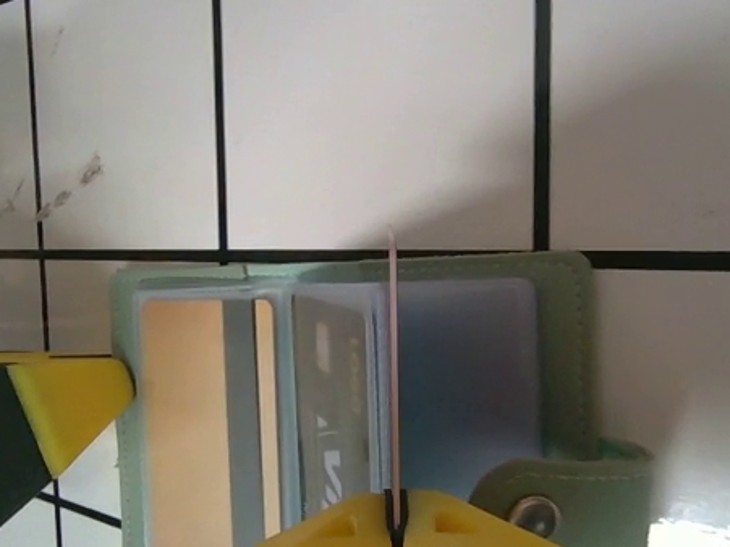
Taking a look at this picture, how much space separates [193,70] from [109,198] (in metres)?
0.058

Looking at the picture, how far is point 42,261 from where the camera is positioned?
0.255 meters

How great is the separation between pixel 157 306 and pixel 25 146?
10.3 cm

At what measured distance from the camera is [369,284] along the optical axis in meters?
0.157

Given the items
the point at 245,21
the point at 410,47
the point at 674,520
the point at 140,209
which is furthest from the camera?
the point at 140,209

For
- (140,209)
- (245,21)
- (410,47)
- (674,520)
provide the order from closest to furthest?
(674,520)
(410,47)
(245,21)
(140,209)

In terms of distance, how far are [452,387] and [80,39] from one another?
18.4 cm

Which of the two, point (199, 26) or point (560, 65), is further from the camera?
point (199, 26)

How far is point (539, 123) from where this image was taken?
14.2 cm

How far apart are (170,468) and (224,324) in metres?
0.056

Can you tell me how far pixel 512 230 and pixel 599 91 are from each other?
3.5 centimetres

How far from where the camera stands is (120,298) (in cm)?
22.4

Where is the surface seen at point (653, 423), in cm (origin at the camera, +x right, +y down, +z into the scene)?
(6.1, 3.2, 13.2)

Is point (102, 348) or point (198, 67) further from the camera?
point (102, 348)

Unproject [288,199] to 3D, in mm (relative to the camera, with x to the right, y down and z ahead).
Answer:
(-21, -21, 183)

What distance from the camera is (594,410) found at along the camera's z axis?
0.453 feet

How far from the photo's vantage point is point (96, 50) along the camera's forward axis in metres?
0.227

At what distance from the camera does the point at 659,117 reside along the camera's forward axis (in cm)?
12.8

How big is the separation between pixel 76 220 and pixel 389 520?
200 millimetres

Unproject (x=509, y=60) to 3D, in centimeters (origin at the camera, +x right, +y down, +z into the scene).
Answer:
(3.3, -4.8, 14.5)

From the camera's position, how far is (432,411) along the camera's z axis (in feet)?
0.496

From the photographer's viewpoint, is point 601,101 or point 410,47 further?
point 410,47

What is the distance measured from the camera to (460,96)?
15.2cm
